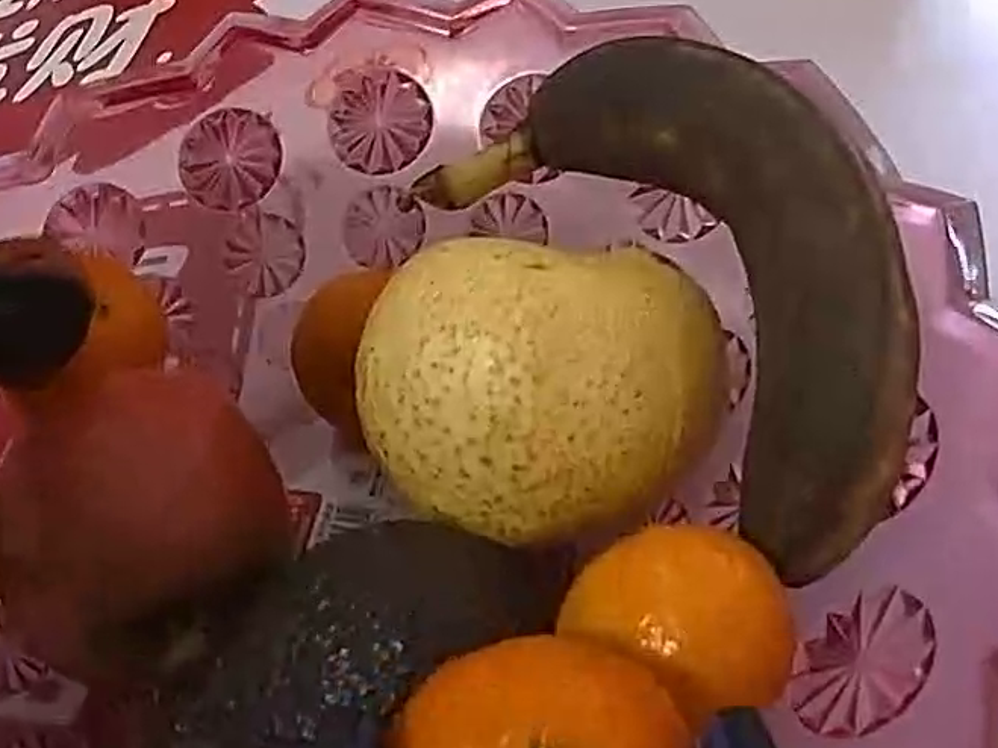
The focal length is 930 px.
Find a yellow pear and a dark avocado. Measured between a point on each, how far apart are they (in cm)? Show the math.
Yellow pear: pixel (520, 386), depth ~ 15.1 cm
Dark avocado: pixel (355, 657), depth ~ 14.7 cm
Difference across the image ~ 5.2 cm
Depth difference = 15.1 - 14.7 = 0.4 cm
Distance = sqrt(difference across the image**2 + depth difference**2) = sqrt(5.2**2 + 0.4**2) = 5.2 cm
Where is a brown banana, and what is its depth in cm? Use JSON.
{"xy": [777, 264], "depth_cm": 16.3}
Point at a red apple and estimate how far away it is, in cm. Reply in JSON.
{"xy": [143, 489], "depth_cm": 16.0}
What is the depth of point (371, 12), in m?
0.225
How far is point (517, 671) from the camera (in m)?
0.118
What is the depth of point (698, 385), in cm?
16.5
